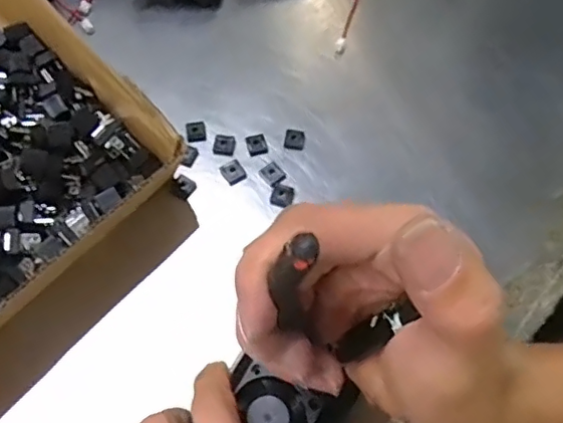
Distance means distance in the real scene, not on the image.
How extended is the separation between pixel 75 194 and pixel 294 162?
0.453 feet

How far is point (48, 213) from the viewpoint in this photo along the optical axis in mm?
324

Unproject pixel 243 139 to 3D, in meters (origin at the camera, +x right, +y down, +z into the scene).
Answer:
(-0.026, -0.049, 0.388)

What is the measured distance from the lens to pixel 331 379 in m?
0.21

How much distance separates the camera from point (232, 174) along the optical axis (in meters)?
0.38

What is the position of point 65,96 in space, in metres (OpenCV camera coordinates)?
(-0.134, -0.071, 0.355)

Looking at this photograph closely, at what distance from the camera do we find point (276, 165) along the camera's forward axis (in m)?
0.38

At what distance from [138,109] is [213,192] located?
7.2cm

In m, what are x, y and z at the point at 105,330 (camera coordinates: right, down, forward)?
(-0.102, 0.069, 0.334)

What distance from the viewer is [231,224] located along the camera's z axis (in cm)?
36.3

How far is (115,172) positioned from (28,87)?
0.242ft

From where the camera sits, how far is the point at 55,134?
13.16 inches

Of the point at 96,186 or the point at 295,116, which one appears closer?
the point at 96,186

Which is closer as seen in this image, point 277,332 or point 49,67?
point 277,332

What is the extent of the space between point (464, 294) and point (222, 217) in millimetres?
238

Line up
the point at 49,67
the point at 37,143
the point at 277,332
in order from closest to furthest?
1. the point at 277,332
2. the point at 37,143
3. the point at 49,67

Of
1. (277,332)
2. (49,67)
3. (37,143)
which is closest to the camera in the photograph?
(277,332)

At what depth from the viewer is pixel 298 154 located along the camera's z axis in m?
0.38

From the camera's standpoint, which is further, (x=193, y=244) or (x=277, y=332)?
(x=193, y=244)

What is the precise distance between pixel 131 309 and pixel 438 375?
218 millimetres

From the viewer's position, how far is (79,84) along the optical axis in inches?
14.13

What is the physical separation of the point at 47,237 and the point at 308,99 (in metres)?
0.20

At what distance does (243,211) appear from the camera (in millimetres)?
367
